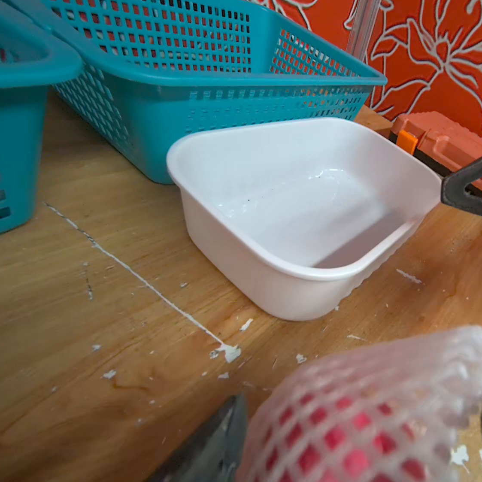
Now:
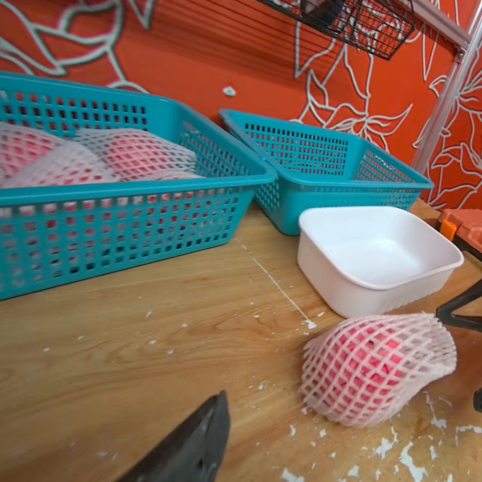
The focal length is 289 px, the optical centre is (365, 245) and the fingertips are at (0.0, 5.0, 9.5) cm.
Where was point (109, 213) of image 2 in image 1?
out of view
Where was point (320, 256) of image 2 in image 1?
[222, 231]
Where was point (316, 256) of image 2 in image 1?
[216, 230]
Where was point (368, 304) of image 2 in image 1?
[322, 298]
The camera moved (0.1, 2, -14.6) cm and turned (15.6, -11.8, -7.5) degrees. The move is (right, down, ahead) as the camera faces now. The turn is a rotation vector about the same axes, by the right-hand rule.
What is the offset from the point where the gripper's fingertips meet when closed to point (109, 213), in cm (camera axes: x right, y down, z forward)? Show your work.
In image 1: out of view, so can't triangulate
Depth ≈ 24.1 cm
Right of the camera ≈ -21.5 cm
Down from the camera ≈ -2.4 cm
From the fingertips = (right, down, depth) − fingertips = (-21.5, -2.4, 24.1) − (0.0, 5.0, 9.5) = (-21.5, -7.4, 14.6) cm
Is that point where the fingertips would close? no
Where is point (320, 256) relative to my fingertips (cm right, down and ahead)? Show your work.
In image 1: (222, 231)
Lens distortion: small
Without the rotation = (222, 231) rotated by (-15.6, 11.8, 7.5) degrees = (286, 295)
Disparity in y = 295 − 256 = 39 px
Pixels from centre = 295 − 245 = 50 px
Depth = (focal length × move down − pixels from centre × move ahead) / disparity = (289 × 2 − 50 × (-14.6)) / 39 = (578 − (-730)) / 39 = 1308 / 39 = 33.5 cm
Right of the camera = (x − centre x) × depth / focal length = (320 − 365) × 33.5 / 289 = -5.2 cm
Down from the camera = (y − centre y) × depth / focal length = (256 − 245) × 33.5 / 289 = 1.3 cm
From the fingertips = (right, down, depth) − fingertips = (-5.2, 1.3, 33.5) − (0.0, 5.0, 9.5) = (-5.2, -3.7, 24.0) cm
Is that point where the fingertips would close? no
